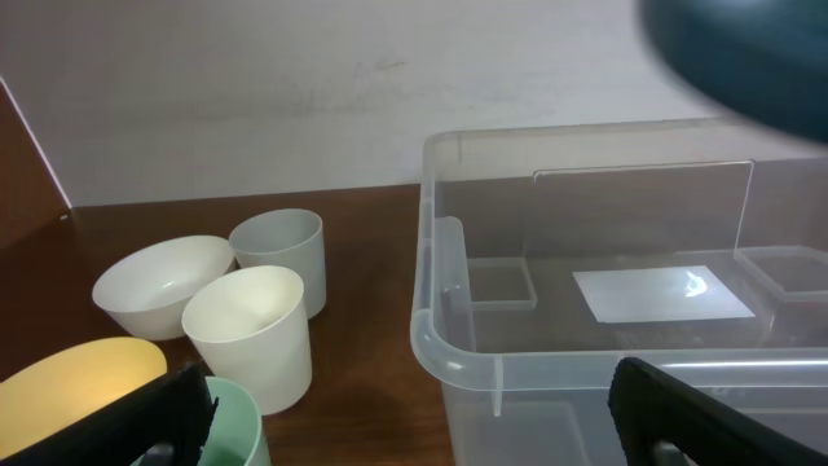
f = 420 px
Quick one: fingertip distance to the container at (625, 238)? Use a full sentence. Answer: The distance separating the container at (625, 238) from the fingertips is 36.9 centimetres.
How far should the hand move laterally to line up with the white bowl at (148, 285)? Use a full sentence. Answer: The lateral move that lines the hand up with the white bowl at (148, 285) is 26.0 centimetres to the left.
distance from camera to the white bowl at (148, 285)? Use a full sentence. Answer: In this image, the depth of the white bowl at (148, 285) is roughly 40.5 centimetres.
